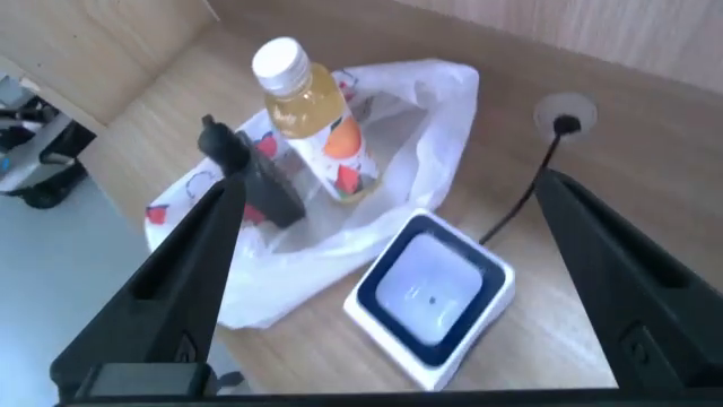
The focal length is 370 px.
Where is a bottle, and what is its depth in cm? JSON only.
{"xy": [310, 113], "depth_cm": 28.4}
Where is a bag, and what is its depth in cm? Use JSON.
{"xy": [410, 97], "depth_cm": 39.4}
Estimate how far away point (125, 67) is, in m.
0.610
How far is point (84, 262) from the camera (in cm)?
151.0
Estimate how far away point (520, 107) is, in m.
0.394
